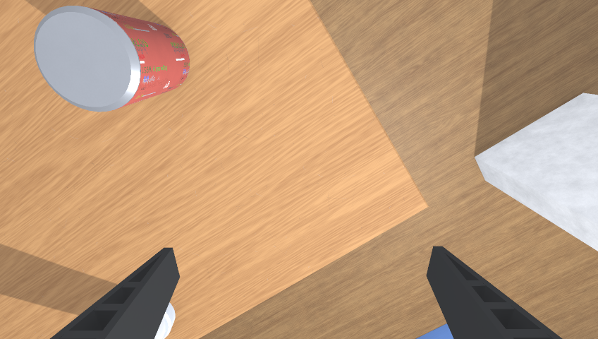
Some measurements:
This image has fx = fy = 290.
[request] Length of the straight line joining the can at <107, 58> and pixel <25, 283>? Reply in plain English.
[reply] A string stretched from the can at <107, 58> to pixel <25, 283> would measure 40cm.
[request] Work out how far the can at <107, 58> is from the camera's viewpoint. Reply in plain English.
[reply] Looking through the camera, the can at <107, 58> is about 19cm away.
[request] Depth of pixel <16, 31> from the viewer? Reply in plain English.
[reply] From the viewpoint of this photo, pixel <16, 31> is 28cm away.
